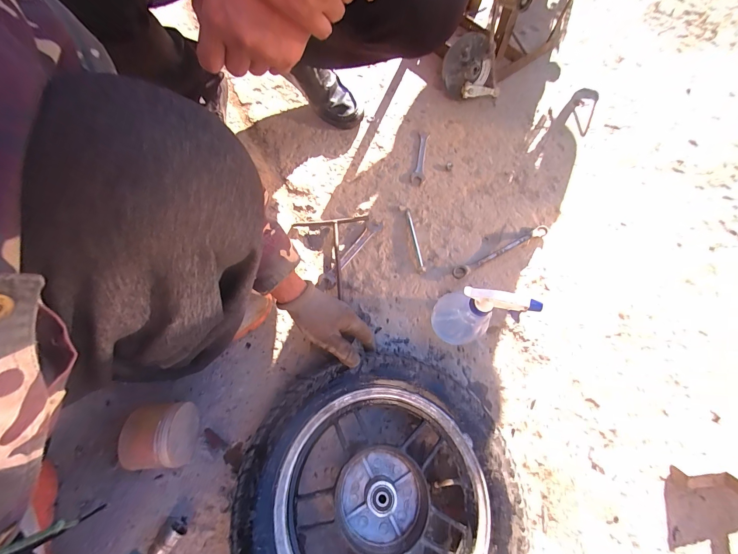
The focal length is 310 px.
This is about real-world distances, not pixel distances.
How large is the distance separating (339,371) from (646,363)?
528mm

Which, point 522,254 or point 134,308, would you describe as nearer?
point 134,308

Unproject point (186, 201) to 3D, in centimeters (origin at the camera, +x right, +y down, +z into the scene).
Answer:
(-9.0, -3.7, 15.4)

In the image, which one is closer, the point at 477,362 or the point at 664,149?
the point at 477,362

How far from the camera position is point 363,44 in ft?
1.43

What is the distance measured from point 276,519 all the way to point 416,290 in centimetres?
39.4

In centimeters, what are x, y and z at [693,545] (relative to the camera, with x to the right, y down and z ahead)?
(45.7, 37.8, 44.0)

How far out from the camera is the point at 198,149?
164mm

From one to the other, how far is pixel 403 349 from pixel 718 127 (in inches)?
37.04

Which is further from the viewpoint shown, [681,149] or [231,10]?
[681,149]

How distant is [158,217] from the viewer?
0.488 feet

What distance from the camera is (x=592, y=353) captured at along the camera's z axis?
544 millimetres

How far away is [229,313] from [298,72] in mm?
595

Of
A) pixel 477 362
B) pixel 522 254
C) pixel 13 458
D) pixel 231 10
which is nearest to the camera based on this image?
pixel 13 458

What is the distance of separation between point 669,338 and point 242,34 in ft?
2.53

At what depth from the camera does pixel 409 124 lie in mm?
734

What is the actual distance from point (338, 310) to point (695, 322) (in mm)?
644

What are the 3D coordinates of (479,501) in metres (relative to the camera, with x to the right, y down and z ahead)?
(0.142, 0.289, 0.402)

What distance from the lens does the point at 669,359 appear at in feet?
1.77

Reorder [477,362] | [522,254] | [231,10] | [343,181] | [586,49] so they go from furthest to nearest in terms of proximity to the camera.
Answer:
[586,49], [343,181], [522,254], [477,362], [231,10]

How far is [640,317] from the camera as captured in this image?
22.33 inches

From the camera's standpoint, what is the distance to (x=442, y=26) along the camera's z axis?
383 millimetres

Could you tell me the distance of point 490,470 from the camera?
0.41 m
